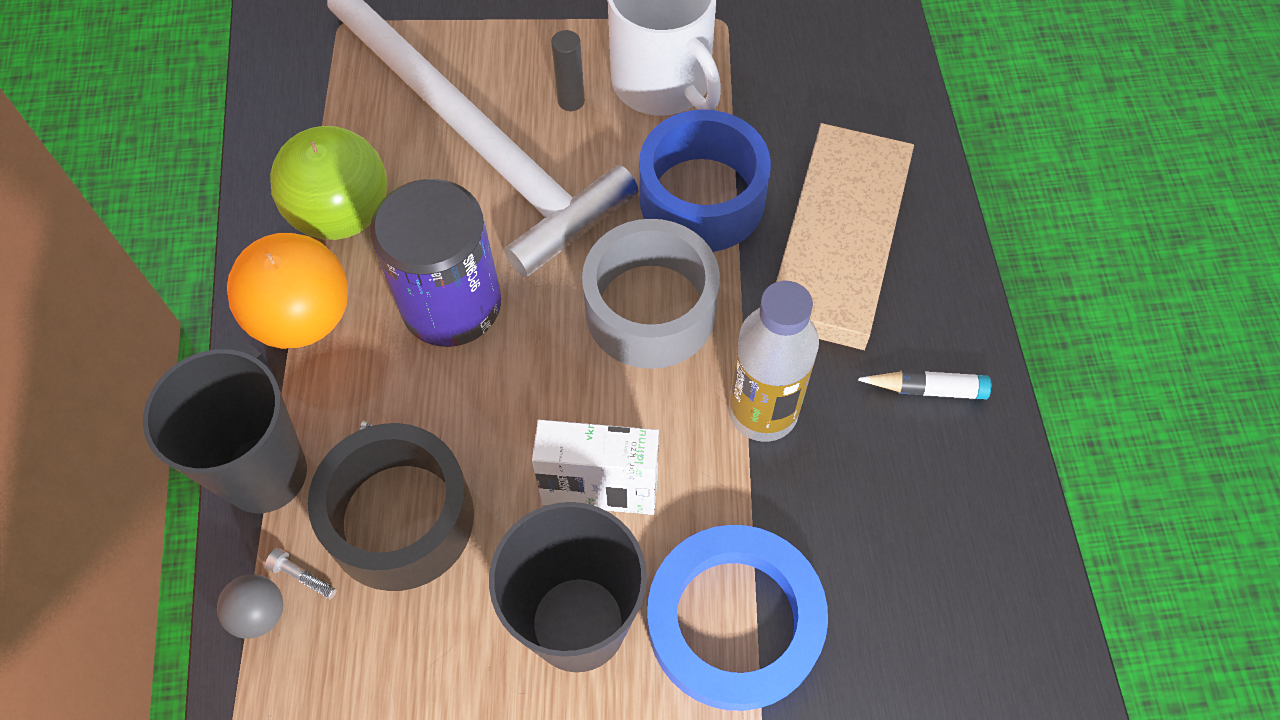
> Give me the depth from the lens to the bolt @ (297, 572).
That's 0.743 m.
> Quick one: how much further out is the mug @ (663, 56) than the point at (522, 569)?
The mug @ (663, 56) is 0.168 m farther back.
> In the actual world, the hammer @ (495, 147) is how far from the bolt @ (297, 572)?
It's about 0.347 m.
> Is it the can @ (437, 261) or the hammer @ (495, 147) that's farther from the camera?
the hammer
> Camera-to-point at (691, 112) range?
About 0.863 m.
